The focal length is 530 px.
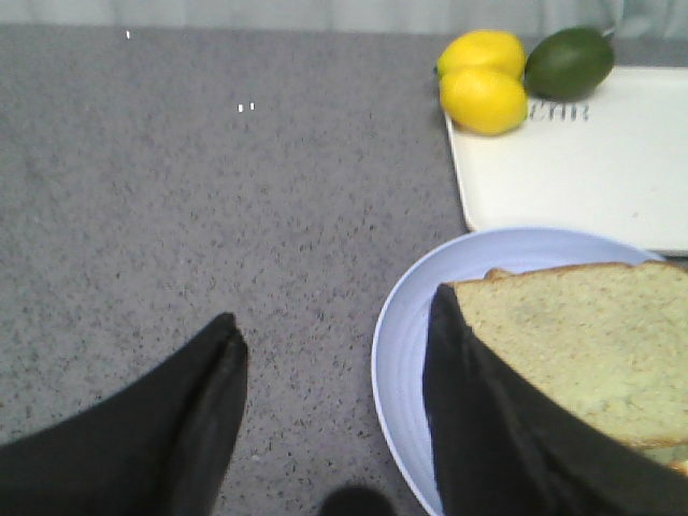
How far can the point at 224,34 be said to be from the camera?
0.632 meters

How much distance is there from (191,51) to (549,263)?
0.457 m

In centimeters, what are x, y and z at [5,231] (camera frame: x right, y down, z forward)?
(-25.4, -0.2, 39.9)

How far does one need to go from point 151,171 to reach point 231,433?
0.382 meters

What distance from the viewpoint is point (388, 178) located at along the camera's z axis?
444 mm

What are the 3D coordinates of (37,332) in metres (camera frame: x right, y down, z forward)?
(-0.195, 0.062, 0.336)

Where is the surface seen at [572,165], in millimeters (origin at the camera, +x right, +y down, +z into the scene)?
(195, -59, 455)

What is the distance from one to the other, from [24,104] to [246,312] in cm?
35.1

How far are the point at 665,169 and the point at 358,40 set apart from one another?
357mm

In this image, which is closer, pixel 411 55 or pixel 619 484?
pixel 619 484

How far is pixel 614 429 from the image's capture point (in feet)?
0.779

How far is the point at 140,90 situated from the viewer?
1.769 feet

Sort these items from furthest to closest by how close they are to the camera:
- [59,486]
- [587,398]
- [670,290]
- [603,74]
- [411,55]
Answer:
[411,55] > [603,74] > [670,290] > [587,398] > [59,486]

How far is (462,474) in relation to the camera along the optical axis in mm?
97

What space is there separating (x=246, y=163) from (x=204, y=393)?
15.10 inches

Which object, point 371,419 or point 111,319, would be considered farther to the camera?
point 111,319

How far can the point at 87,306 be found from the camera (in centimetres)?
35.0

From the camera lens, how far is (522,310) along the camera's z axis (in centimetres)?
29.6

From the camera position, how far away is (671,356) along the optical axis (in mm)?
255

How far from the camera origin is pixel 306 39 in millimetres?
628

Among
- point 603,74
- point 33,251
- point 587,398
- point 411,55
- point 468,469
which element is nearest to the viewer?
point 468,469

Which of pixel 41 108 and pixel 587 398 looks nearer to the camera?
pixel 587 398

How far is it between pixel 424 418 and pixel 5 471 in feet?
0.845
